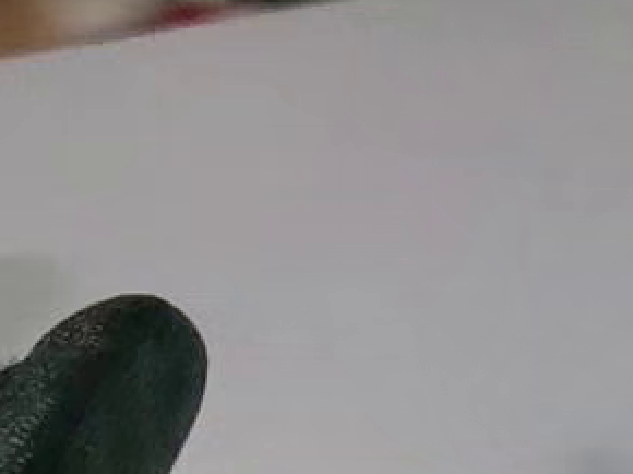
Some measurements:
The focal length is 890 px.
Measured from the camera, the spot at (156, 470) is 0.09 m away.
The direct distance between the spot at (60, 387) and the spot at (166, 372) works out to 0.02 m.
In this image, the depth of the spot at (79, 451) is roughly 0.07 m.
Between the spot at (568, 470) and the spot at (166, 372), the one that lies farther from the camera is the spot at (568, 470).
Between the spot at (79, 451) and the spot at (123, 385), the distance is 0.01 m.
